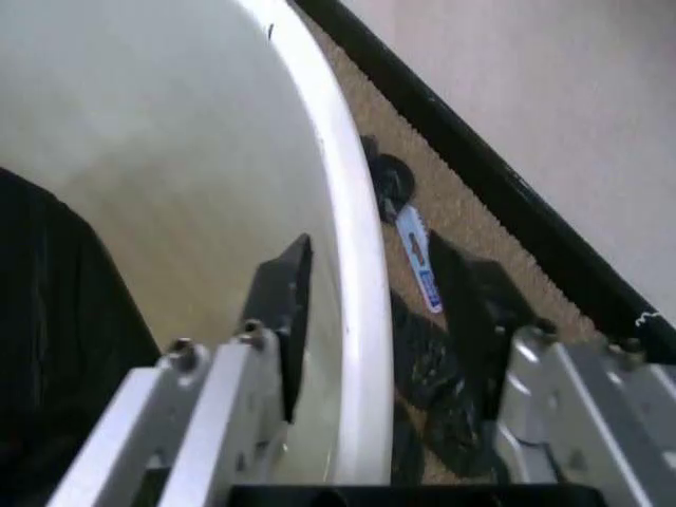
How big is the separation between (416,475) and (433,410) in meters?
0.044

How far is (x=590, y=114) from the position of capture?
0.745ft

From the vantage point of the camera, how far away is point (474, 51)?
28.4cm

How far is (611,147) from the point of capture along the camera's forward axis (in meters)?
0.226

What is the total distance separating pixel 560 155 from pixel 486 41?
3.46 inches

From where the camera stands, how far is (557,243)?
1.014 feet

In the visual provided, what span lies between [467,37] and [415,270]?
162 millimetres

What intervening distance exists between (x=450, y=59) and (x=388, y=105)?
0.110m

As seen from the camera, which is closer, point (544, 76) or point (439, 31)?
point (544, 76)

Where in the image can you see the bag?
(53, 329)

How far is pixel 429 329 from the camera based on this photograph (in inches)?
12.86

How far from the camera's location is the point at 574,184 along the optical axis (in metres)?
0.266

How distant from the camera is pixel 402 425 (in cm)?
31.1

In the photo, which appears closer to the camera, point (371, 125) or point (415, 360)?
point (415, 360)

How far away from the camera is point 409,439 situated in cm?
30.7

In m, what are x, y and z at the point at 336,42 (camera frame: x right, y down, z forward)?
(0.003, -0.212, 0.455)

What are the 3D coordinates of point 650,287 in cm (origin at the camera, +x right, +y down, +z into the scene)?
(23.5, 1.8, 25.4)

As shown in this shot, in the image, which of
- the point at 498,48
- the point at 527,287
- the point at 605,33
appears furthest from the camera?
the point at 527,287
